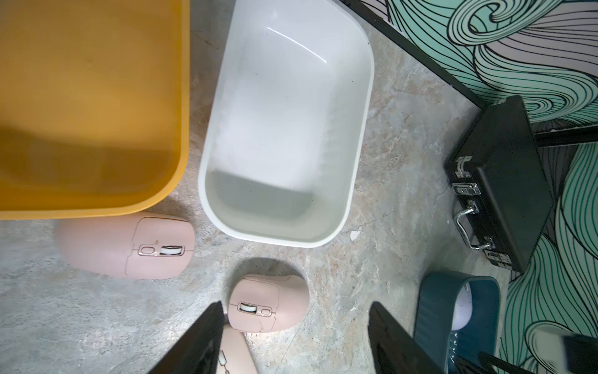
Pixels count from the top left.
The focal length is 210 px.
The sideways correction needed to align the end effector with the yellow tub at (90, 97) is 7.3 inches left.
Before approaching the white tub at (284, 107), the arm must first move 0.5 inches left and 2.2 inches up.
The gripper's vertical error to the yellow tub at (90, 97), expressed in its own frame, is 2.9 inches up.
